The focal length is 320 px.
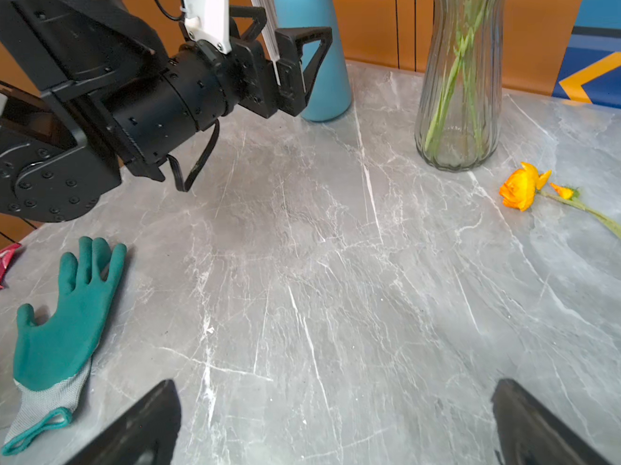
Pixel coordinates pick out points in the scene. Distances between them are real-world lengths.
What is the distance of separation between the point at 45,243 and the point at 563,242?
69.7 centimetres

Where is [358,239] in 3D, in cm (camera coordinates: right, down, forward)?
(5.8, 0.7, 37.1)

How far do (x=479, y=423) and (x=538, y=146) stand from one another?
1.058ft

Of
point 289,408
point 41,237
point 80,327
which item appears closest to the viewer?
point 289,408

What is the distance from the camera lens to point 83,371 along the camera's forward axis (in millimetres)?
362

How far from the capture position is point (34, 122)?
0.751 feet

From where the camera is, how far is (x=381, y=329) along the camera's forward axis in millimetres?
302

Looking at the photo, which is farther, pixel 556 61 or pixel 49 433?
pixel 556 61

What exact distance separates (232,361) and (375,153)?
0.310 meters

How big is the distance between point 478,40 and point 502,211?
171 mm

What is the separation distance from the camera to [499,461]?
22.4 cm

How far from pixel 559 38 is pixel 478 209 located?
281 mm

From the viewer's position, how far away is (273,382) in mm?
303

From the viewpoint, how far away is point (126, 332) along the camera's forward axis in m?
0.382

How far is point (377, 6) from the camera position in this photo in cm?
55.9

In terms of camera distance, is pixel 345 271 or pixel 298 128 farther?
pixel 298 128

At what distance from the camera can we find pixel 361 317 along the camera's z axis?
31.5cm

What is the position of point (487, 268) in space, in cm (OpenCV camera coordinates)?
(17.8, 3.4, 30.6)

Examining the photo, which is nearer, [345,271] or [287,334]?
[287,334]

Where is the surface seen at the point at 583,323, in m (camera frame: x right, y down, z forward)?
(0.234, 0.073, 0.256)

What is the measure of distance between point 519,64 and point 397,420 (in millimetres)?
507

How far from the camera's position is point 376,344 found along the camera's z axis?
0.970 feet

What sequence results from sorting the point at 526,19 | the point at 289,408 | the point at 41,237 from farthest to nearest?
1. the point at 41,237
2. the point at 526,19
3. the point at 289,408
